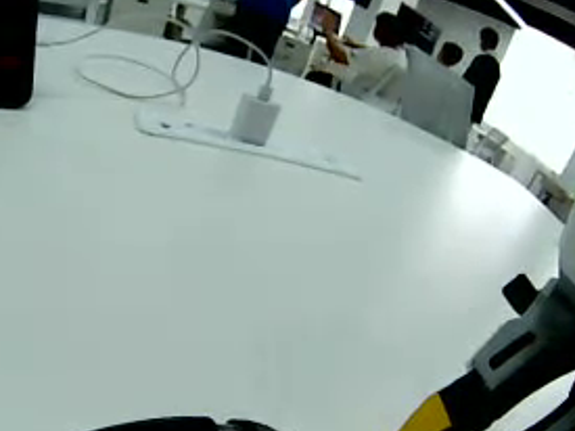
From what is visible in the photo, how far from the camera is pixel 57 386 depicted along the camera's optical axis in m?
0.157

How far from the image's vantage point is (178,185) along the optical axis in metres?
0.353

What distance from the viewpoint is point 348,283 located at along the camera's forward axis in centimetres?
33.7

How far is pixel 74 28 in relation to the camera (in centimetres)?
74.5

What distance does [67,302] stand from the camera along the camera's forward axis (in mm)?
199

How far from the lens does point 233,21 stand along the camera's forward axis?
3.014 m

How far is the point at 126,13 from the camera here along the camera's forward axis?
2877mm

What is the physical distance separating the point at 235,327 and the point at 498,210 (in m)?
0.823

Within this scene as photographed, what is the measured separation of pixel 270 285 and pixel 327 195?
8.04 inches

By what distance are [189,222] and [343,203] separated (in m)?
0.209

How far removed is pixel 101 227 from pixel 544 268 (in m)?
0.753

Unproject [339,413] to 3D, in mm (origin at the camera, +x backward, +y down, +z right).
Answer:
(-220, 102, 32)

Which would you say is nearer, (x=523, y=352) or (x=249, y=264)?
(x=523, y=352)

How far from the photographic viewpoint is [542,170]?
4.917 m

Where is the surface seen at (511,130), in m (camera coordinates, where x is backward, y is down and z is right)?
(-5.453, -1.190, 3.095)

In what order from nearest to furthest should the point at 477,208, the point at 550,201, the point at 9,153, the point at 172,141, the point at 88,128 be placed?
the point at 9,153
the point at 88,128
the point at 172,141
the point at 477,208
the point at 550,201

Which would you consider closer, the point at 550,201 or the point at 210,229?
the point at 210,229

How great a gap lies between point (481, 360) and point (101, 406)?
0.576 ft

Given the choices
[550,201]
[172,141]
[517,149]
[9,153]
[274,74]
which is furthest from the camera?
[517,149]

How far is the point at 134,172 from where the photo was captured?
0.341 metres

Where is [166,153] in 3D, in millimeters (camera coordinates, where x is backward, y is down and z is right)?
(-394, -57, -109)

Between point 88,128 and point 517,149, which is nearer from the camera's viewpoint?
point 88,128

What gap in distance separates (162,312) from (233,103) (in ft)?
1.515
